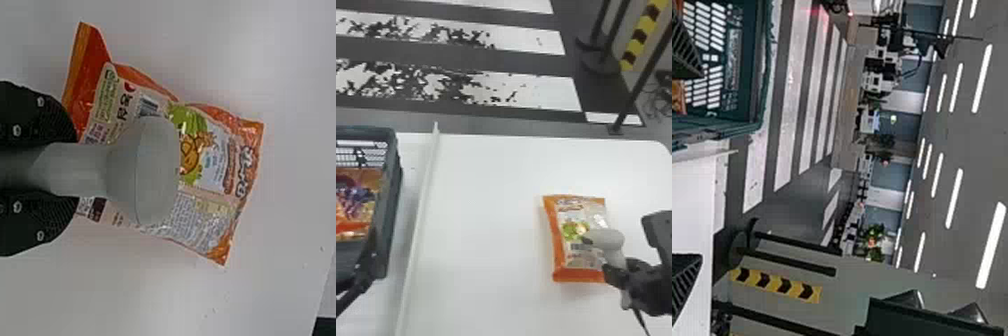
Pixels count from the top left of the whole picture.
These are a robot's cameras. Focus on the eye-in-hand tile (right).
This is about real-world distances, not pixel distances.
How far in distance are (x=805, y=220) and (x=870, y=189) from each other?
24.239 feet

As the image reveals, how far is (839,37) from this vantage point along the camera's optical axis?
5281mm

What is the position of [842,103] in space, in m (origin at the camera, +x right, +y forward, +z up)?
(0.034, 6.729, 1.409)

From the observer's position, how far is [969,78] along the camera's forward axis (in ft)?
22.978

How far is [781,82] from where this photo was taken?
2979 millimetres

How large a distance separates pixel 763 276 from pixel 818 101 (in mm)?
2800

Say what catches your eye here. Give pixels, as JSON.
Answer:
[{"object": "yellow-and-black striped band", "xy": [777, 283]}]

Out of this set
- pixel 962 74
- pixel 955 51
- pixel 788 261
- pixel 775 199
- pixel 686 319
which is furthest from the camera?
pixel 955 51

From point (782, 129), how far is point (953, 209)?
14.098 feet

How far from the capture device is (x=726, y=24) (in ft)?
1.425

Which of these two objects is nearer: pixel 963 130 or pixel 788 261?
pixel 788 261

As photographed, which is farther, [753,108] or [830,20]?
[830,20]

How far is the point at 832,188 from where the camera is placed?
7.424 meters

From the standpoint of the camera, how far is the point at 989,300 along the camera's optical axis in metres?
2.817

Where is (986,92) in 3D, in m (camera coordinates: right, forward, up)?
(2.584, 5.614, 1.347)

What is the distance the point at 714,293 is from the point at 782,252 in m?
0.900

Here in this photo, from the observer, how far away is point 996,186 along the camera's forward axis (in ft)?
14.365

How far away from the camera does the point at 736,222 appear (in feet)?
8.288
